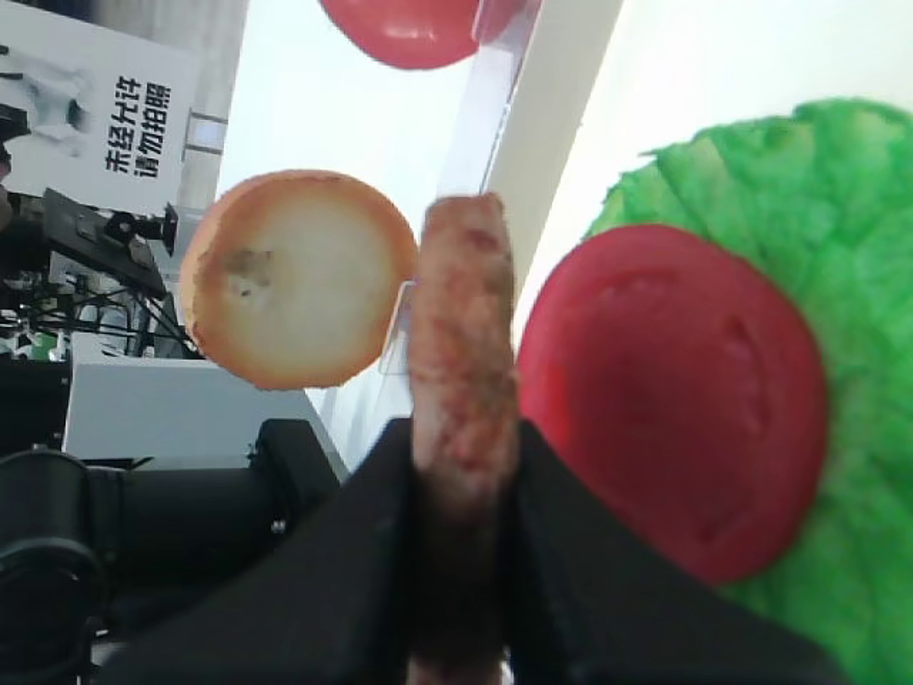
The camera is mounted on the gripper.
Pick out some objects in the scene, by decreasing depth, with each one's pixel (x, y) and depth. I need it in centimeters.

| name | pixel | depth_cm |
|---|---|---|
| white sign | [92, 114] | 256.3 |
| bread bun | [291, 280] | 27.6 |
| red tomato slice | [408, 34] | 24.2 |
| red tomato slice | [664, 370] | 15.7 |
| green lettuce leaf | [819, 197] | 13.8 |

